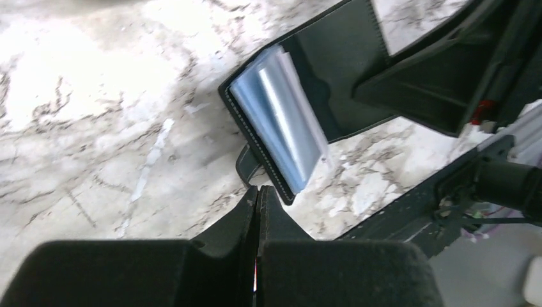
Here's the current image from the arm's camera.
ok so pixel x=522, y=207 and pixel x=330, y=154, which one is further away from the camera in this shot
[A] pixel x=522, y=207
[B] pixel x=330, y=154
A
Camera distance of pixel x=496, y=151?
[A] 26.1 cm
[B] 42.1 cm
B
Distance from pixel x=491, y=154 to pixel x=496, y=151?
1.6 cm
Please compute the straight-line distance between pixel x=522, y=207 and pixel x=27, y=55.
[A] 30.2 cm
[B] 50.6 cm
B
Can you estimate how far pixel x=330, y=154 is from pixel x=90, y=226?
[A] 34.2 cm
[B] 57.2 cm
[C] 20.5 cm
C
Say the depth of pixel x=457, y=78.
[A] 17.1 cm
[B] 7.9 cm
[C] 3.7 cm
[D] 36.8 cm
A
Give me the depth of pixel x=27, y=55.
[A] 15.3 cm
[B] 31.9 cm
A
